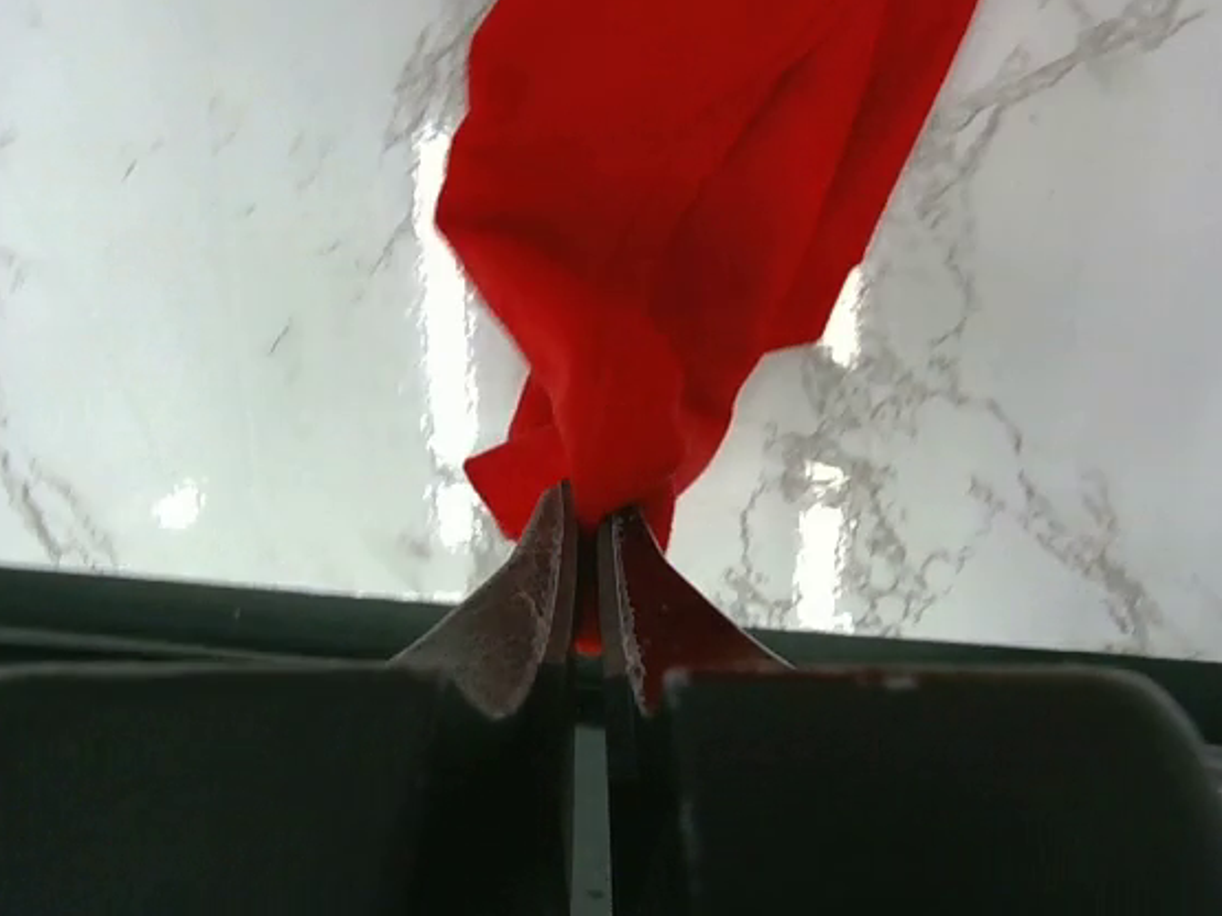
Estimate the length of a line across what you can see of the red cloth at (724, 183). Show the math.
Actual size ~ 10.0 cm
Edges: (470, 98), (871, 233)
Apparent size = sqrt((871 - 470)**2 + (233 - 98)**2) = 423 px
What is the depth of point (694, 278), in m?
0.198
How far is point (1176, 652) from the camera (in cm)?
23.0
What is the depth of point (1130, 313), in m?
0.209
